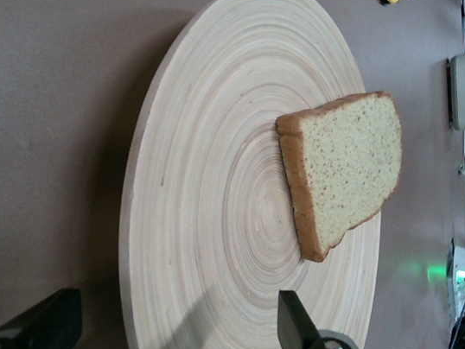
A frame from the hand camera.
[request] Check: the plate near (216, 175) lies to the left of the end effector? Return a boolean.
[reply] false
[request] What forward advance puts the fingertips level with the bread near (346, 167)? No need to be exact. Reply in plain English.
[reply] Along where the gripper points, the separation between its tips and the bread near (346, 167) is 11 centimeters.
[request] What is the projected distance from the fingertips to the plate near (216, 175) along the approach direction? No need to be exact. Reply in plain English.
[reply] Along the tool axis, the plate near (216, 175) sits beyond the tool tip by 3 centimeters.
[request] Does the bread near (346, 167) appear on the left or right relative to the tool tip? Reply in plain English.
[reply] To reach the bread near (346, 167), the hand has to go right.
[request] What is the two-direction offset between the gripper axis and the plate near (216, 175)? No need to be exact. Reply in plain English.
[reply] The sideways and vertical offset from the gripper's axis to the plate near (216, 175) is 2 centimeters to the right and 6 centimeters up.
